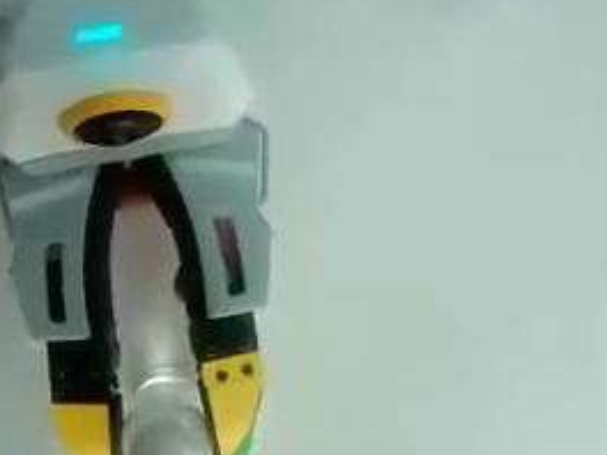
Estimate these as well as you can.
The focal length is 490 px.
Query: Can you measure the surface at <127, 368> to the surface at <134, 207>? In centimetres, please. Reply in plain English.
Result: The distance is about 7.7 cm.
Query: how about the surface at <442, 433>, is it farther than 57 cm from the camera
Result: no
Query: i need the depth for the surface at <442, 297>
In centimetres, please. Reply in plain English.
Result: Depth: 26.1 cm.
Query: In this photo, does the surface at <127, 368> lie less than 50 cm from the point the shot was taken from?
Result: yes
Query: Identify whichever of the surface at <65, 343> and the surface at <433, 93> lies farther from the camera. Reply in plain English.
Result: The surface at <433, 93>, by depth.
